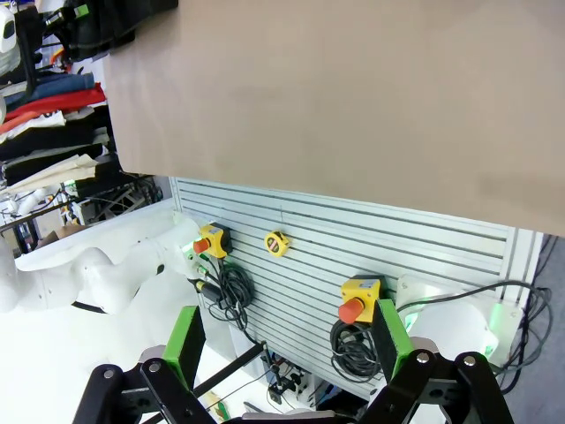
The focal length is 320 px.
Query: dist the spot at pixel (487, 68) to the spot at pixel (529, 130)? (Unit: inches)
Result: 2.9 in
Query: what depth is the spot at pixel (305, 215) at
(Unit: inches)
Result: 27.0 in
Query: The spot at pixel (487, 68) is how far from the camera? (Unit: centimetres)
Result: 24.7 cm
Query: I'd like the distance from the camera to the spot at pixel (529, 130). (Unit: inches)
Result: 9.4 in
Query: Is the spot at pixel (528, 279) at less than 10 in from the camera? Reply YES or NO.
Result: NO
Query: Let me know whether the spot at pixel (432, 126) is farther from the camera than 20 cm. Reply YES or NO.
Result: YES
